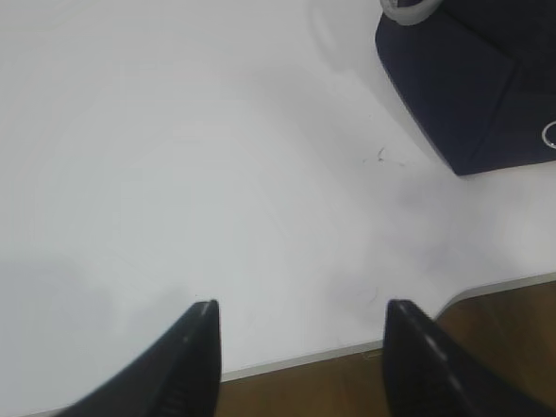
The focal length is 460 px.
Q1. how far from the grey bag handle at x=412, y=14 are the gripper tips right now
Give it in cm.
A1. about 36.4 centimeters

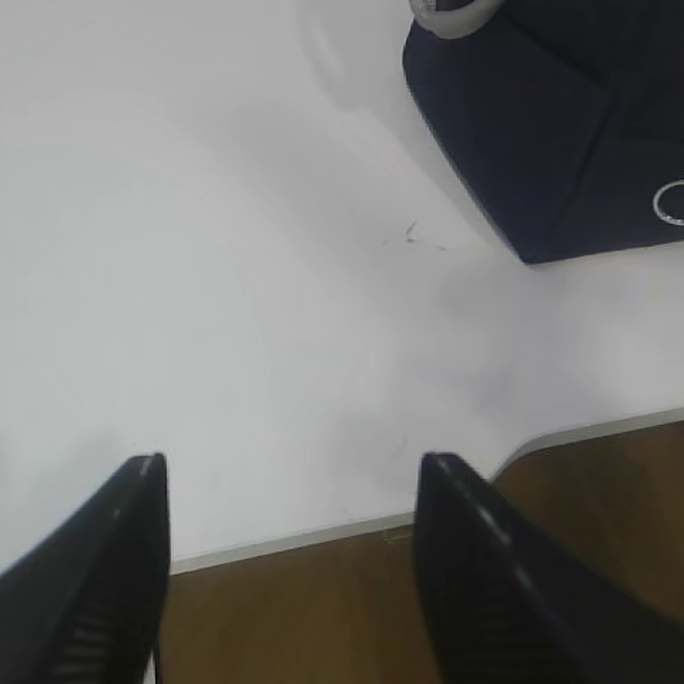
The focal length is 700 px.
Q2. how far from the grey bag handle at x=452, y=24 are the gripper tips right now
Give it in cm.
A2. about 36.6 centimeters

